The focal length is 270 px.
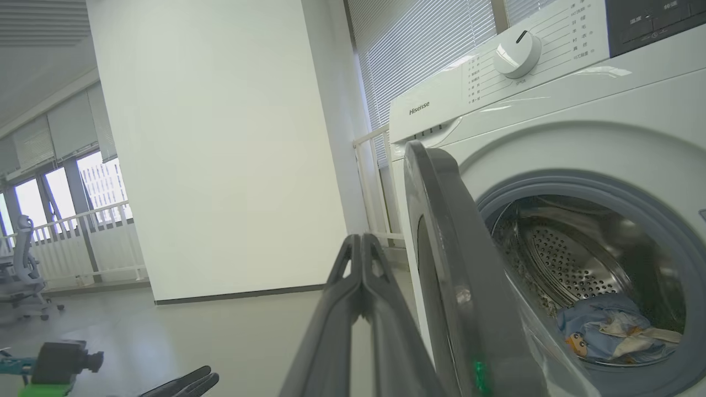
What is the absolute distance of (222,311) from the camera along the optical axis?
1715 mm

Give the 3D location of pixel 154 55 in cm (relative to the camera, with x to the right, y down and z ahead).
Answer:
(-129.0, -92.8, 172.3)

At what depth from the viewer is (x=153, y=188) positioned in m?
1.925

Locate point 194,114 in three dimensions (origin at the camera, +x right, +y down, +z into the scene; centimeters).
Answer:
(-101.5, -53.6, 174.0)

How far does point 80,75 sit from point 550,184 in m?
3.560

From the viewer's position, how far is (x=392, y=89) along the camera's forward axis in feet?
5.402

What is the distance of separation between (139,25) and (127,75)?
13.52 inches

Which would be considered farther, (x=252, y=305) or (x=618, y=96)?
(x=252, y=305)

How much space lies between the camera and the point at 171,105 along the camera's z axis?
1.763m

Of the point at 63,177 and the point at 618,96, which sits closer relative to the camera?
the point at 618,96

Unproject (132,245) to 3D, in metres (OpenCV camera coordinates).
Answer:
(-2.041, 0.449, 2.467)

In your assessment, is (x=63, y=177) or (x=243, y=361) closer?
(x=243, y=361)

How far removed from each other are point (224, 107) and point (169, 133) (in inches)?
18.34

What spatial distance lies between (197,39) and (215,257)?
4.669 ft

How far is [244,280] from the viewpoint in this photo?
6.163ft

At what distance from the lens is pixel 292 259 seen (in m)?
1.776

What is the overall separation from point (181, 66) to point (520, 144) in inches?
79.59

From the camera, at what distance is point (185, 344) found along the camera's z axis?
1327 mm

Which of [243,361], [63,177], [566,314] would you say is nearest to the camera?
[566,314]

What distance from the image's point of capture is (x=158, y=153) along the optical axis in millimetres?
1862

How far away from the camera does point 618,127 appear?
0.272 metres

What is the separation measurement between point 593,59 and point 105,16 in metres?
2.685

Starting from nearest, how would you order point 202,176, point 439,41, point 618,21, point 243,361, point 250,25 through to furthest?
point 618,21 < point 243,361 < point 439,41 < point 250,25 < point 202,176
